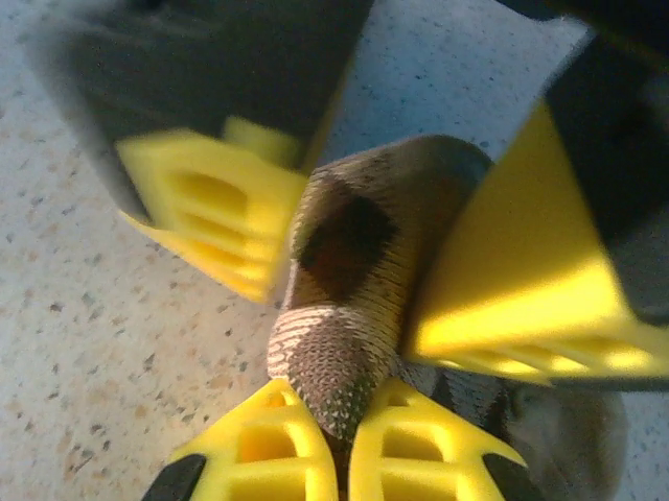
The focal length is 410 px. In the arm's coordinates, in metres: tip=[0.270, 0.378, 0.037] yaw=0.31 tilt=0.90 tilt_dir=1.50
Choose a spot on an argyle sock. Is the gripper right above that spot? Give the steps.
Argyle sock: pixel (350, 313)
Spot straight below the gripper: (302, 406)
Offset right in the image ~ -0.005 m (measured parallel to the ground, though from here the point appears right of the landing spot)
Offset up in the image ~ 0.018 m
Image right, in the arm's axes = (cos(yaw), sin(yaw)) = (cos(0.31), sin(0.31)) = (0.952, 0.305)
Image up, in the arm's axes = (-sin(yaw), cos(yaw)) = (-0.305, 0.952)
Move = offset right * image right + offset up * image up = -0.005 * (0.952, 0.305) + 0.018 * (-0.305, 0.952) = (-0.010, 0.016) m
Target = tip + move = (0.270, 0.378) + (-0.010, 0.016) = (0.260, 0.394) m
Distance to move = sqrt((-0.010)**2 + 0.016**2) = 0.019 m
Lined up (within 0.02 m)? 0.019 < 0.02, so yes
